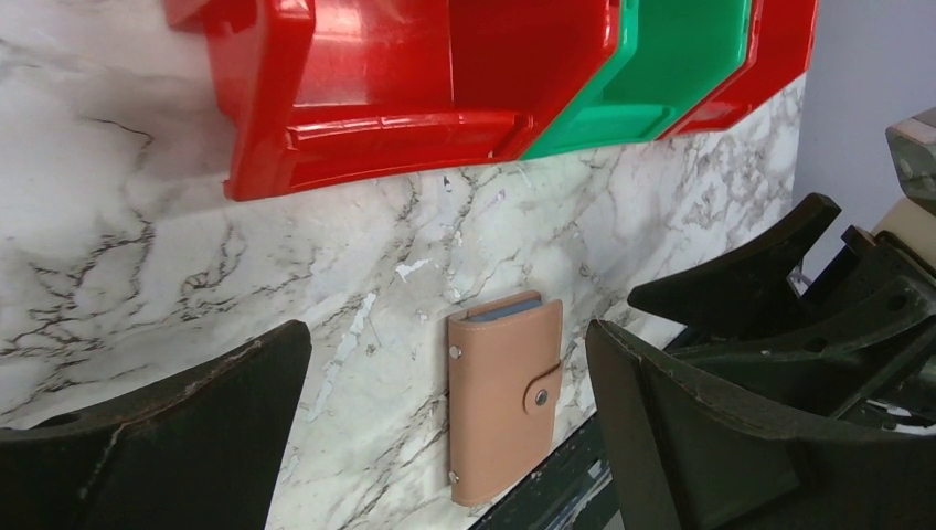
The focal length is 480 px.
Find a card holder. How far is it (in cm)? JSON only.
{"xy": [504, 369], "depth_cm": 25.0}
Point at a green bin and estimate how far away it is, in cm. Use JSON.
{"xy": [668, 66], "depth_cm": 25.4}
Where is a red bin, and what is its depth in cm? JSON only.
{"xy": [372, 87], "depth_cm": 18.9}
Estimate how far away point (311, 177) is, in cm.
14.4
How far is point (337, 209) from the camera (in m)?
0.19
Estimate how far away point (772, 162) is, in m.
0.55
